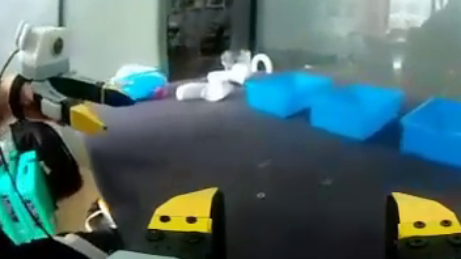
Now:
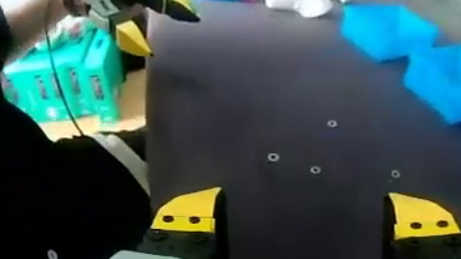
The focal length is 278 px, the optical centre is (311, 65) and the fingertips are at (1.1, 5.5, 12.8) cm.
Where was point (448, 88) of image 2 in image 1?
[352, 112]
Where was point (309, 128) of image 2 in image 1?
[245, 170]
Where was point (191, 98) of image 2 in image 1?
[139, 173]
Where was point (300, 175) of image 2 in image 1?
[248, 202]
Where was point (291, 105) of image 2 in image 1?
[223, 159]
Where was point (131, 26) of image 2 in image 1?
[82, 108]
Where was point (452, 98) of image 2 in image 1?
[358, 119]
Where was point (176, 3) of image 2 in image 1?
[113, 91]
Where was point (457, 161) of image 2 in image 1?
[378, 160]
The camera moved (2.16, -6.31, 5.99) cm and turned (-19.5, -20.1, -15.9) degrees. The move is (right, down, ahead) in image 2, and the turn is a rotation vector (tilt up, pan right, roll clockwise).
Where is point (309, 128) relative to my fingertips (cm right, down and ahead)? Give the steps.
Same point in image 1: (245, 170)
Lens distortion: too large to triangulate
Estimated depth ≈ 29.4 cm
Right of the camera ≈ -0.2 cm
Down from the camera ≈ 6.9 cm
Offset = (right, down, depth) - fingertips = (-0.2, 6.9, 29.4) - (1.1, 5.5, 12.8) = (-1.3, 1.4, 16.6) cm
Between the fingers? no
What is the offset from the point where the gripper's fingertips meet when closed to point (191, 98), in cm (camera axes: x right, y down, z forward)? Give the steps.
Same point in image 1: (139, 173)
Lens distortion: too large to triangulate
Estimated depth ≈ 29.6 cm
Right of the camera ≈ -13.7 cm
Down from the camera ≈ 3.8 cm
Offset = (right, down, depth) - fingertips = (-13.7, 3.8, 29.6) - (1.1, 5.5, 12.8) = (-14.8, -1.7, 16.8) cm
Between the fingers? no
